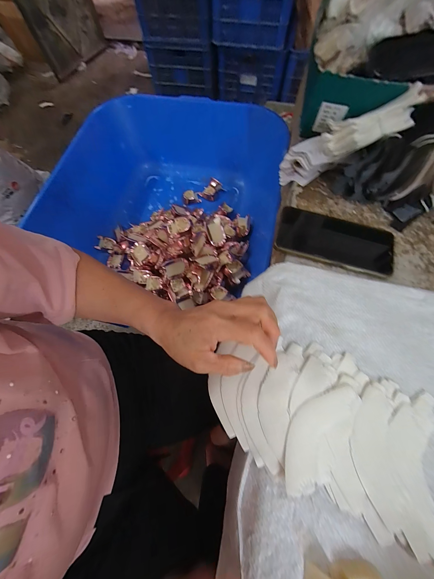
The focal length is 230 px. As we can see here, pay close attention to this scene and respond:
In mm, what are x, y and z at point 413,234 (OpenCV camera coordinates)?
(294, -82, 339)

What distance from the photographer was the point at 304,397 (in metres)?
0.245

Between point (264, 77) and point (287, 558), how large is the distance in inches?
79.12

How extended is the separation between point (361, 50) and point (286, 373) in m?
0.466

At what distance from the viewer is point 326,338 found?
277 mm

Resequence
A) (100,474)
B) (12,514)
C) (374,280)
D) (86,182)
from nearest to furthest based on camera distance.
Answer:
(12,514)
(100,474)
(374,280)
(86,182)

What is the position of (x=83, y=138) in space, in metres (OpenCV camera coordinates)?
(-0.346, -0.390, 0.585)

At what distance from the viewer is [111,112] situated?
62.2 cm

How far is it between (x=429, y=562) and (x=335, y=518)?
80 mm

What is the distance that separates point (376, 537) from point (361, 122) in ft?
1.557

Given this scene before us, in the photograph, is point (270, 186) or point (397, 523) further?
point (270, 186)

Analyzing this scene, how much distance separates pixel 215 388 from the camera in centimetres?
26.4

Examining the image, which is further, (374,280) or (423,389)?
(374,280)

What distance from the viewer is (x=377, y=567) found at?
204mm

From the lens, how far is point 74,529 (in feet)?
0.723

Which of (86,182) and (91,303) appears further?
(86,182)

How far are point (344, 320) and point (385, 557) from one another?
0.219 metres

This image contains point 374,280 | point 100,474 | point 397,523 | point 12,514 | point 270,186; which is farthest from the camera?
point 270,186

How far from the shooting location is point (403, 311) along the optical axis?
0.949 ft

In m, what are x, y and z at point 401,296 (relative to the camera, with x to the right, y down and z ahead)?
(0.240, 0.009, 0.296)

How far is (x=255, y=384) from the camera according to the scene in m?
0.255

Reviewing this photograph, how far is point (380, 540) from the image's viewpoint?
0.678 feet

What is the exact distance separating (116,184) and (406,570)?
848 mm
